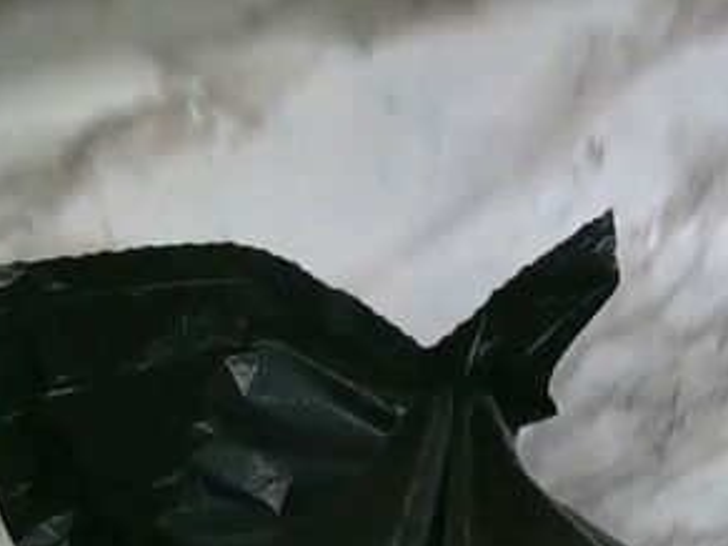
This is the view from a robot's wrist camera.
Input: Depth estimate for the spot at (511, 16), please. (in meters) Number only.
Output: 0.349
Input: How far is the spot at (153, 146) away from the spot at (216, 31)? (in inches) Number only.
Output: 1.8
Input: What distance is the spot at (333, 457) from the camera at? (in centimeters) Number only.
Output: 17.5
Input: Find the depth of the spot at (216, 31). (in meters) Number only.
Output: 0.345
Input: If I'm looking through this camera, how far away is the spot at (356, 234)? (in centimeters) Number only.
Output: 33.8
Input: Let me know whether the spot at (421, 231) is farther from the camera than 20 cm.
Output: yes
